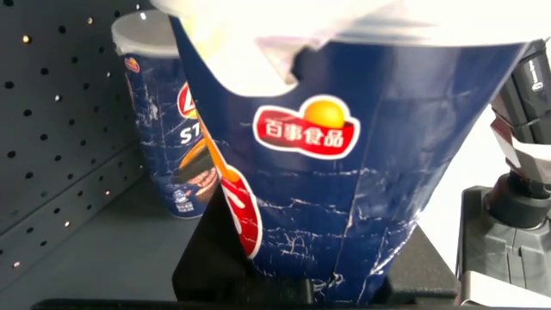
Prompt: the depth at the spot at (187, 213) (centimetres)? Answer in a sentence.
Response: The range from the camera to the spot at (187, 213) is 31 cm.

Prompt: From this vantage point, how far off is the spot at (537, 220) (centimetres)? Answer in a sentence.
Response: The estimated depth of the spot at (537, 220) from the camera is 45 cm.

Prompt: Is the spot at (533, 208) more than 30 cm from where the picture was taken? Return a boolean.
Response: true

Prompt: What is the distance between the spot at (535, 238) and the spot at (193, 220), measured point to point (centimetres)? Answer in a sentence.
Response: The distance from the spot at (535, 238) to the spot at (193, 220) is 54 cm.

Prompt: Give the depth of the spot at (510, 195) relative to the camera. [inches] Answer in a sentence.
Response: The camera sees the spot at (510, 195) at a depth of 18 in.

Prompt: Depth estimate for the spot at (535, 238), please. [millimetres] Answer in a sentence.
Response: The z-distance from the camera to the spot at (535, 238) is 457 mm.

